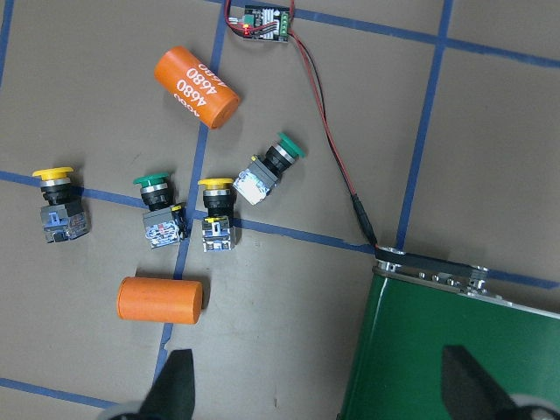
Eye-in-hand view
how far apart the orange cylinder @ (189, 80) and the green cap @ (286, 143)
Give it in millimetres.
116
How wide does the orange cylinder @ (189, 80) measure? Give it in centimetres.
4.4
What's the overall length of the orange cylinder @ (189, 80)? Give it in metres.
0.088
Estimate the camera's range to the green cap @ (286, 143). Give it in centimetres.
42.8
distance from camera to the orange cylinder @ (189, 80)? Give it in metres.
0.408
